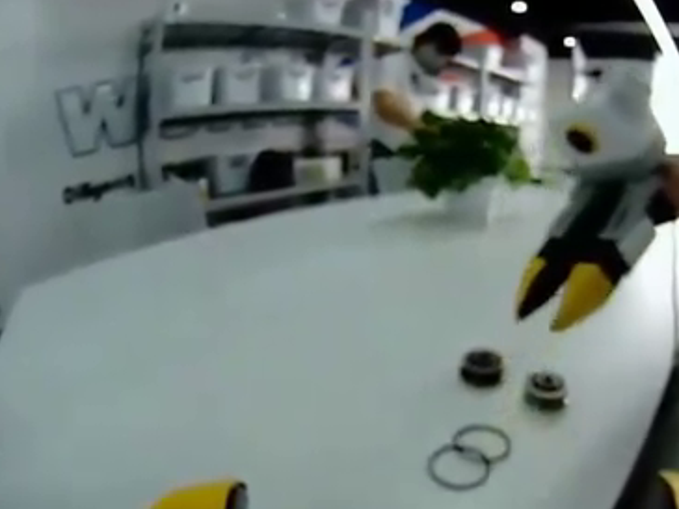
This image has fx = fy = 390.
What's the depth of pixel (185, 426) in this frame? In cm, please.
31.7 cm.
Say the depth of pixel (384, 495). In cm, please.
22.8 cm.
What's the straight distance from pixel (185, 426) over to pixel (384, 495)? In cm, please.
19.3 cm.
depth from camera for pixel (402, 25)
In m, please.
3.304 m.
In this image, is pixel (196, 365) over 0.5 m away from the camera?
No.
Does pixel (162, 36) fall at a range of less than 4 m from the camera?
Yes.
